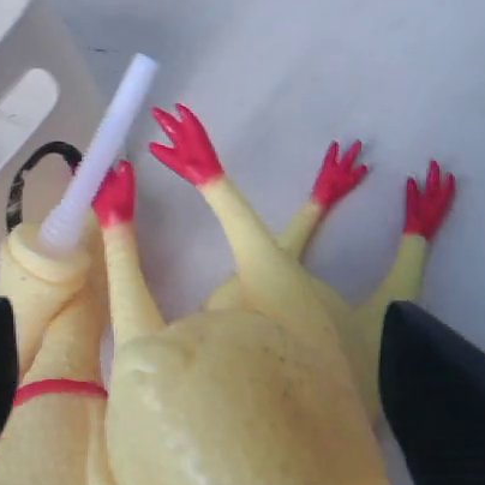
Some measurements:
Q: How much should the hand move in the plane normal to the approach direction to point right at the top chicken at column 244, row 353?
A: 13 mm to the right, 33 mm down.
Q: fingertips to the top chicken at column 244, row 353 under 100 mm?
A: Yep.
